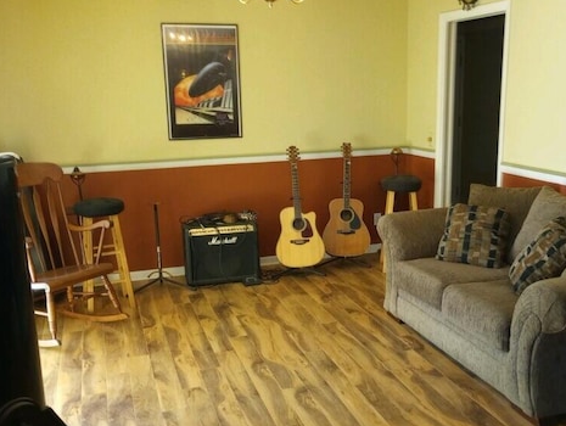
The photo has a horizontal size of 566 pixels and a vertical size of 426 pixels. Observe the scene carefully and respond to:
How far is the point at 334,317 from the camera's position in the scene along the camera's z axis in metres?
4.23

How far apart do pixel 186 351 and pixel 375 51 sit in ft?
10.3

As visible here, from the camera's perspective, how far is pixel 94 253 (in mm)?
5070

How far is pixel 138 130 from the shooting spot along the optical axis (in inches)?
200

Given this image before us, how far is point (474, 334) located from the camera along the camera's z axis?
10.1 ft

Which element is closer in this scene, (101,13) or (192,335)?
(192,335)

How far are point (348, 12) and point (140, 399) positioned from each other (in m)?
3.64

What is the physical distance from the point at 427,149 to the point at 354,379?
2682 mm

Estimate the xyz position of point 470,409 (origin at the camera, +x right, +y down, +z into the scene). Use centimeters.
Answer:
(88, 93, 291)

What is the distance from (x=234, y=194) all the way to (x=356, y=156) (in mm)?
1140

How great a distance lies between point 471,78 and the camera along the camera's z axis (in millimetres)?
5141

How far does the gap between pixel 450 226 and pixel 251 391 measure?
5.20ft

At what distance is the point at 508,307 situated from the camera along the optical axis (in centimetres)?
294

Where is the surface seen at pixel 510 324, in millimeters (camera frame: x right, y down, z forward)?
(1045, 511, 2835)

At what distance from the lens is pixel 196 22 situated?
5.04 meters

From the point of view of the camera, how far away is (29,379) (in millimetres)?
2134

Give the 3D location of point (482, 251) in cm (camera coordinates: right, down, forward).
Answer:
(118, 23, 367)

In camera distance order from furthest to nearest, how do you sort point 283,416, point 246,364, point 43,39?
point 43,39, point 246,364, point 283,416

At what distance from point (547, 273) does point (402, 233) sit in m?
1.06

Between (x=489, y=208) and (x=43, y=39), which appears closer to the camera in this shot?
(x=489, y=208)

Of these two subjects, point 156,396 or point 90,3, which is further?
point 90,3

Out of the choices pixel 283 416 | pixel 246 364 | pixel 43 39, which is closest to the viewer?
pixel 283 416

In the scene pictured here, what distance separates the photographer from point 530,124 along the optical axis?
411 cm
